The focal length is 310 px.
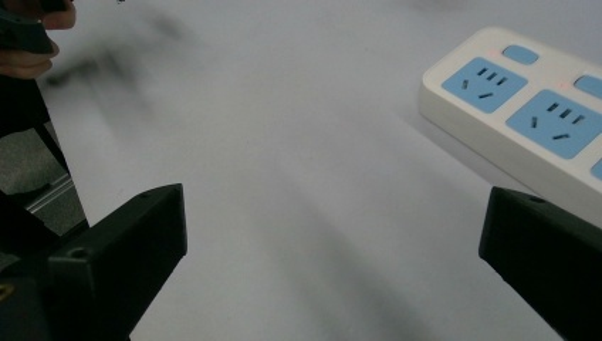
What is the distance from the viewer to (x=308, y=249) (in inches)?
7.25

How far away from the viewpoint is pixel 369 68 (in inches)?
9.64

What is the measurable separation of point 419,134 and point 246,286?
146mm

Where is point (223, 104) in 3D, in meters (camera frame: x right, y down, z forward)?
(-0.066, -0.056, 0.265)

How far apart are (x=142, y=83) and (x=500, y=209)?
326 mm

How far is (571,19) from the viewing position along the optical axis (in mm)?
223

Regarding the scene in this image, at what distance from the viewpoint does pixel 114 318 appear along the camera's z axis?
2.37 inches

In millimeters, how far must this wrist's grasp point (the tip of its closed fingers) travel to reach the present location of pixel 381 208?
85

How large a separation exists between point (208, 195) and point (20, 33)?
0.168 meters

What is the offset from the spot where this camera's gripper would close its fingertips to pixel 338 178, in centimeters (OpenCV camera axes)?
(1.6, -0.1, 9.1)

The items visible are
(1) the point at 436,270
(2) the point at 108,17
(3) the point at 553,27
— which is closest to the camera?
(1) the point at 436,270

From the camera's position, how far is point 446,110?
0.611ft

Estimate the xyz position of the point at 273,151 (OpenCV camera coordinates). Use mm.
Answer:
(-20, -14, 227)

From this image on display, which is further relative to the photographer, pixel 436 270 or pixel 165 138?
pixel 165 138

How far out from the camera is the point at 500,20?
0.783 feet

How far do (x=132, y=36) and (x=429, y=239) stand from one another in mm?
381

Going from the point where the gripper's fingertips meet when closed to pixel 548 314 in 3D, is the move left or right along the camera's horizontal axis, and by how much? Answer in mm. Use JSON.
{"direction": "right", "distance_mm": 50}

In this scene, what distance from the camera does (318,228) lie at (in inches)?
7.46

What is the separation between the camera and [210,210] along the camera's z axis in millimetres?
214

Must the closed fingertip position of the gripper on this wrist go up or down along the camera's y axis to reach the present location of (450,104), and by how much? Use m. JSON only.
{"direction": "up", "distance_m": 0.045}

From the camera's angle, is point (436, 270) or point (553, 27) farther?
point (553, 27)

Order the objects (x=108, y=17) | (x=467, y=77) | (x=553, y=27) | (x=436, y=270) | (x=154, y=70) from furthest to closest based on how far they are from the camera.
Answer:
(x=108, y=17) > (x=154, y=70) > (x=553, y=27) > (x=467, y=77) > (x=436, y=270)

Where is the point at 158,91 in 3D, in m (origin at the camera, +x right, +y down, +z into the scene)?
(-0.137, -0.076, 0.297)

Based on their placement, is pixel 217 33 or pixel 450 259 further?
pixel 217 33

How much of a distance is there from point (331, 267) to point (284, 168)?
2.99 inches

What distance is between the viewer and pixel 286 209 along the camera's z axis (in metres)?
0.201

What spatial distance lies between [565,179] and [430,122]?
0.265 ft
